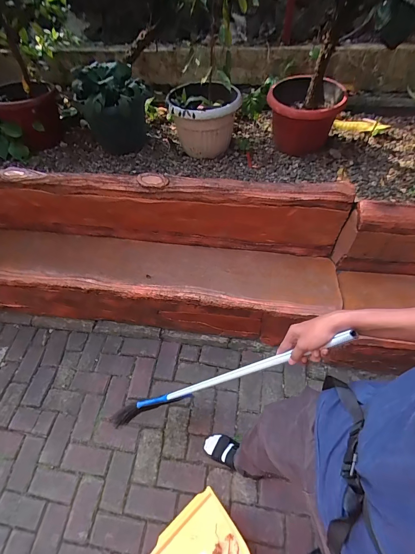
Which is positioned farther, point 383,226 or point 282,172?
point 282,172

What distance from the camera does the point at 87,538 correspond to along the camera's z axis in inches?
45.73

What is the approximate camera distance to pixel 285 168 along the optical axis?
1.595 meters

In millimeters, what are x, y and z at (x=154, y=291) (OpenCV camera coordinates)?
(-265, 73, 1466)

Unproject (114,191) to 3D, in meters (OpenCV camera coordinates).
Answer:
(-0.453, -0.417, 1.429)

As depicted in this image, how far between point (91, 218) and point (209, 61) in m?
1.195

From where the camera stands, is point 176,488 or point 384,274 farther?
point 384,274

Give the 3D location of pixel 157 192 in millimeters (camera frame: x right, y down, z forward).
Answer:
(-240, -403, 1406)

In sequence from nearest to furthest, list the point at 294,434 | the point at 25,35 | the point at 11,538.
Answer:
the point at 294,434
the point at 11,538
the point at 25,35

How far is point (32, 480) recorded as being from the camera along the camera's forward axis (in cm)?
128.0

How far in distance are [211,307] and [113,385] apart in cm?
65.7

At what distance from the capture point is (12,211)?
1.677 meters

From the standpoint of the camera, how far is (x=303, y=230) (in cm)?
142.4

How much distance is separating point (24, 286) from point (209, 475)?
51.06 inches

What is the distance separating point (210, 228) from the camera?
5.058 ft

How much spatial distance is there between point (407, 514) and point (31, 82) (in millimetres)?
2237

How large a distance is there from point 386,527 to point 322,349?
9.72 inches

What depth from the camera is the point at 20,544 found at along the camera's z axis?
116.5 centimetres

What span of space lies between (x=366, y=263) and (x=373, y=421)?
120.3cm

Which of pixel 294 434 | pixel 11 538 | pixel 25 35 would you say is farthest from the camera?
pixel 25 35

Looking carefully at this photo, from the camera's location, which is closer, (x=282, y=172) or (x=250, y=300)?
(x=250, y=300)

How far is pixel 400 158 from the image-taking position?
62.48 inches

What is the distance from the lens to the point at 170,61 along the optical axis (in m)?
1.989
